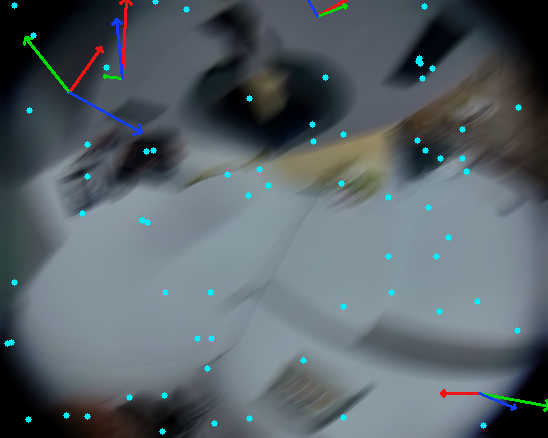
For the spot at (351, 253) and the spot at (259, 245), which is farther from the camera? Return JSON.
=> {"estimate": "spot at (259, 245)"}
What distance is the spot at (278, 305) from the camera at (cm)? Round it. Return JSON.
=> {"estimate_cm": 66}
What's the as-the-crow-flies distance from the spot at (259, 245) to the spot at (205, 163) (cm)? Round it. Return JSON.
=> {"estimate_cm": 58}
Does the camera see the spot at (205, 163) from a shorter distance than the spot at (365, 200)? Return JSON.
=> {"estimate": false}
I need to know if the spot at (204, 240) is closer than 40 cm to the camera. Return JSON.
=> {"estimate": false}
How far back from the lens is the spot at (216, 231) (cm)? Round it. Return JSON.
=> {"estimate_cm": 62}
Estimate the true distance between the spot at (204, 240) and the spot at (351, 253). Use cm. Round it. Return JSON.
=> {"estimate_cm": 75}
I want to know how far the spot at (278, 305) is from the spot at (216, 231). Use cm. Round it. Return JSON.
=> {"estimate_cm": 55}
